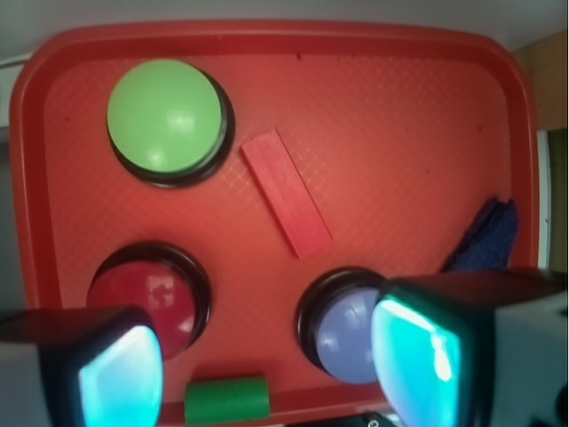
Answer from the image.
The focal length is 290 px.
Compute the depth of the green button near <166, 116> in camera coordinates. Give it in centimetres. 17 cm
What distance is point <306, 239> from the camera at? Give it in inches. 8 in
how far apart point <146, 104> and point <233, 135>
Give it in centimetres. 6 cm
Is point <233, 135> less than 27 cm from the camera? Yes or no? Yes
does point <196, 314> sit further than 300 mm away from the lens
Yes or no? No
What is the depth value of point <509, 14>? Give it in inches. 7 in
